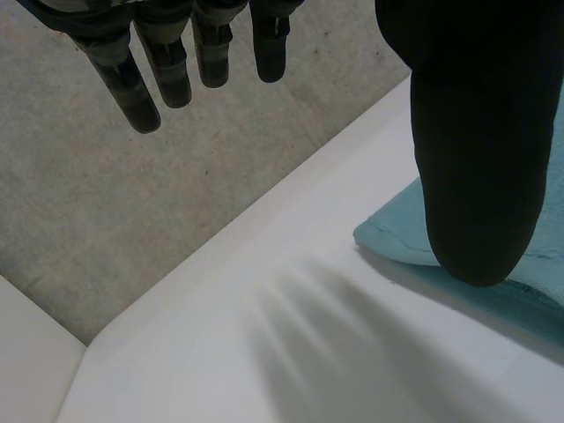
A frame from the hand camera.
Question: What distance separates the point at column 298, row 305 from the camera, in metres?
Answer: 0.296 metres.

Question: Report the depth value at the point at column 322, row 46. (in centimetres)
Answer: 66.2 centimetres.

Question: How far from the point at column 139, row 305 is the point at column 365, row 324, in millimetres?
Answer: 473 millimetres.

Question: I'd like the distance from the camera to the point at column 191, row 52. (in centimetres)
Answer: 58.7 centimetres.

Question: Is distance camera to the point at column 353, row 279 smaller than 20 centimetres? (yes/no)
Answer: No.

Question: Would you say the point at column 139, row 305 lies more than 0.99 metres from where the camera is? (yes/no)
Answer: No.

